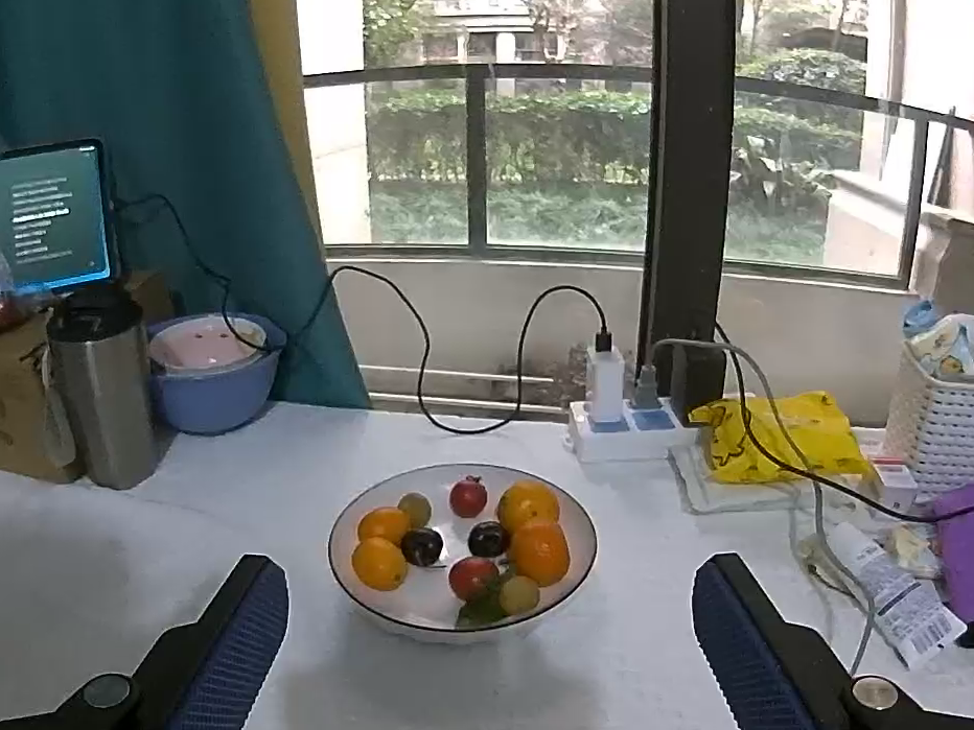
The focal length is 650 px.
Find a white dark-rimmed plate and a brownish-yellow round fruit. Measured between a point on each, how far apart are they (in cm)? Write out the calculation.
White dark-rimmed plate: at (425, 607), depth ≈ 39.1 cm
Brownish-yellow round fruit: at (536, 545), depth ≈ 39.4 cm
Offset across the image ≈ 8.1 cm
Depth offset = 39.4 - 39.1 = 0.3 cm
Distance = √(offset across the image² + depth offset²) = √(8.1² + 0.3²) = 8.1 cm
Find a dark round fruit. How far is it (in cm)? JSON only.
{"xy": [420, 545], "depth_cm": 42.1}
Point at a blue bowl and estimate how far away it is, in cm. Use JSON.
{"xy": [193, 399], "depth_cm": 54.5}
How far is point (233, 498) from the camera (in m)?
0.502
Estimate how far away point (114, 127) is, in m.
0.578
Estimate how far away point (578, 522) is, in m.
0.442
